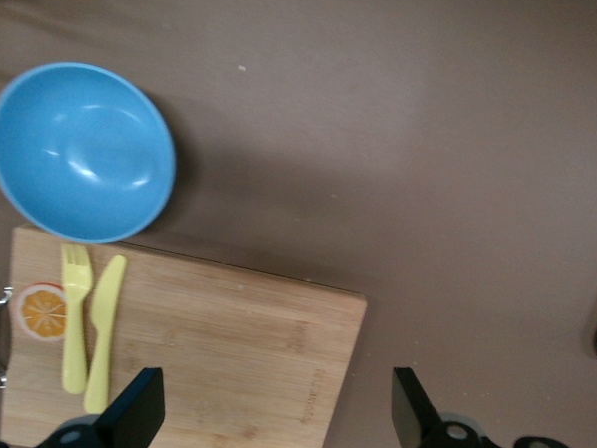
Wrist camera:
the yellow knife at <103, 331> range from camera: 37 centimeters
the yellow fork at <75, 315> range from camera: 36 centimeters
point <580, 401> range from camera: 44 centimeters
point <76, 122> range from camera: 32 centimeters
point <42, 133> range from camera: 31 centimeters
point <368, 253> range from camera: 38 centimeters
